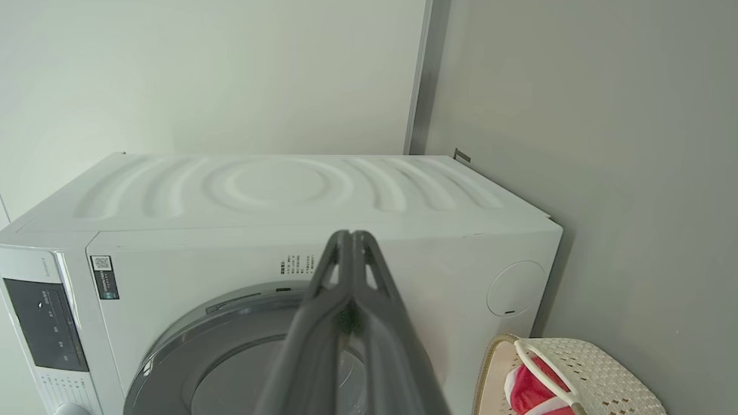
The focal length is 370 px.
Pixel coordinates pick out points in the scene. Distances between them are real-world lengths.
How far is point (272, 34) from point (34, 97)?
0.480 meters

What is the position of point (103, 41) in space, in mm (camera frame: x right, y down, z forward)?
(-504, -316, 654)

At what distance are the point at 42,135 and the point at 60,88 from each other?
0.105 metres

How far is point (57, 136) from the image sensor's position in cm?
68.7

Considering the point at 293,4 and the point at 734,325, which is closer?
the point at 734,325

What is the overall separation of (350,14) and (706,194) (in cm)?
64.1

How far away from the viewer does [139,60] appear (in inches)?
26.85

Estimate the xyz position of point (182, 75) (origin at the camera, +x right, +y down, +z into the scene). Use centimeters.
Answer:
(-37.2, -26.4, 70.7)

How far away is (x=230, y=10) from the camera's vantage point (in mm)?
674

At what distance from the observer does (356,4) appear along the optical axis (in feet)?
2.422

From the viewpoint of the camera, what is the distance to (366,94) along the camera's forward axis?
2.635ft

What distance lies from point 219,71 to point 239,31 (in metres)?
0.087

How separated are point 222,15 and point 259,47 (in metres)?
0.086

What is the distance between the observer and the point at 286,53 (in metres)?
0.733

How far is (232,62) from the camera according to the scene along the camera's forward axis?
71.6 centimetres

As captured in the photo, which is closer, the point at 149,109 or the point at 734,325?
the point at 734,325

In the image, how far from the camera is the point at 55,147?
2.273 feet

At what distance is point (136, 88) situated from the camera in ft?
2.284

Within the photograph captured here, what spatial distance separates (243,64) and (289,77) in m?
0.094

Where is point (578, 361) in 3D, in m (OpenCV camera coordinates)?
(0.235, 0.174, 0.437)
